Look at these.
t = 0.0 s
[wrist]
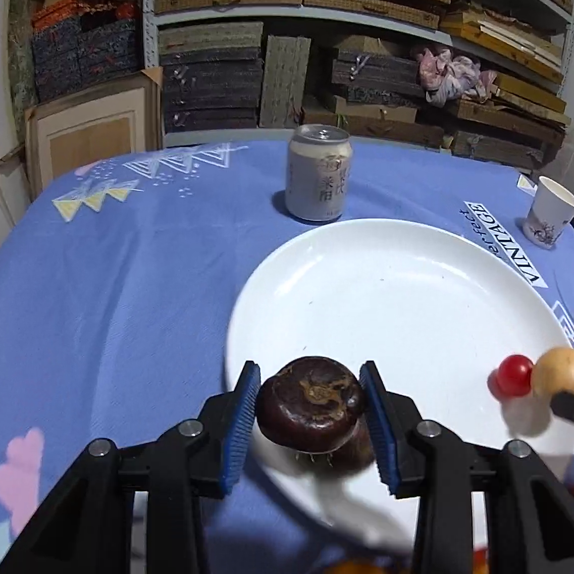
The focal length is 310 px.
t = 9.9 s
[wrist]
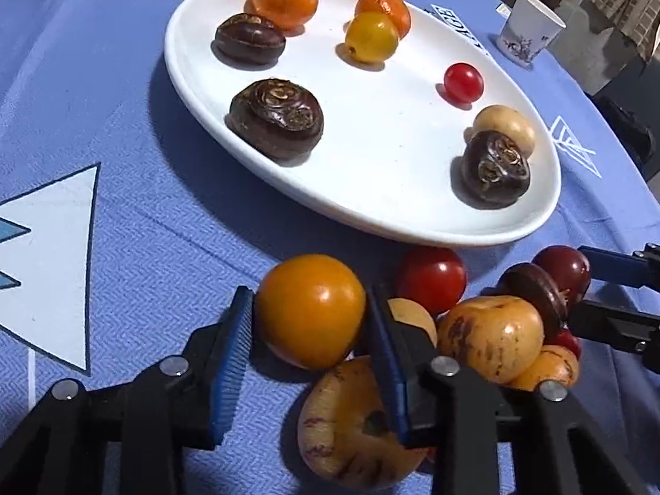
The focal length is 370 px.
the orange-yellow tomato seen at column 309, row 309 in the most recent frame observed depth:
4.2in
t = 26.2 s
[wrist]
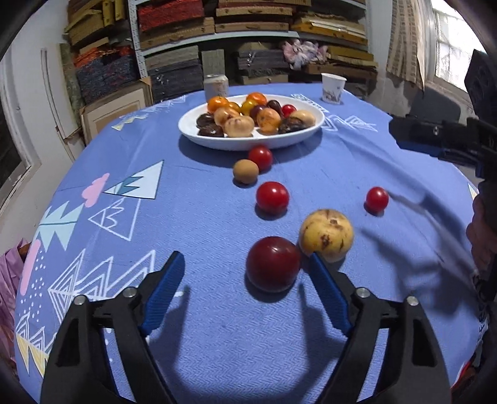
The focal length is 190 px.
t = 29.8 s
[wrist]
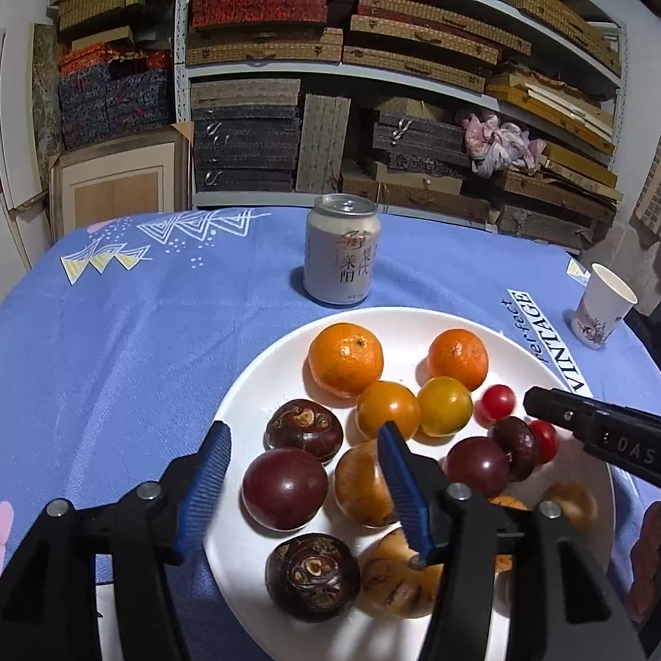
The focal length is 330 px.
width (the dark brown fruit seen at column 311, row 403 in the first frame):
1.5in
